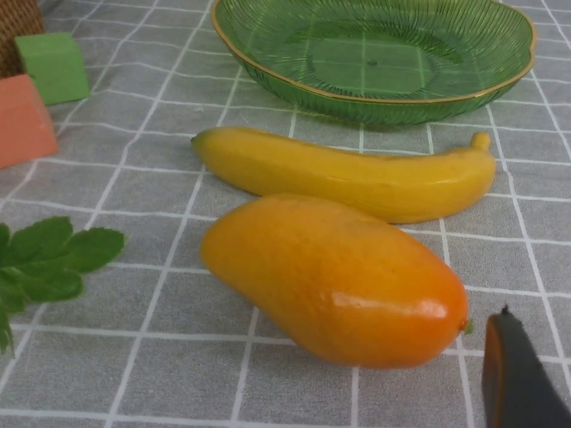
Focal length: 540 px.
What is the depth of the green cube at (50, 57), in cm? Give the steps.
Real span ≈ 4.5 cm
Edge pixels: (45, 33), (60, 102)
Apparent span = √((60 − 45)² + (102 − 33)²) = 71 px
Depth = focal length × real span / apparent span = 540 × 4.5 / 71 = 34.2 cm
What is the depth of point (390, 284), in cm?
20.0
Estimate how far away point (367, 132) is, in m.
0.371
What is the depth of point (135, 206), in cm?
30.2
